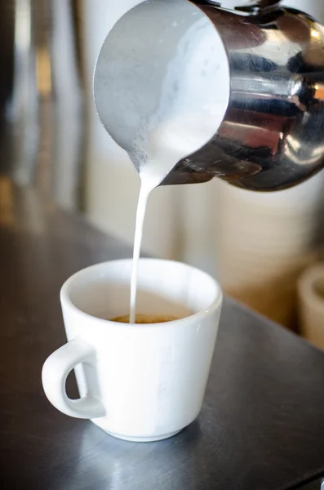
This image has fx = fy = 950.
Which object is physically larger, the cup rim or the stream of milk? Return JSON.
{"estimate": "stream of milk"}
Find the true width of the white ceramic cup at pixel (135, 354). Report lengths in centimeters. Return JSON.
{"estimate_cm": 7.7}
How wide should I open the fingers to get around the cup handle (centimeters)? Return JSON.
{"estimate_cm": 2.7}
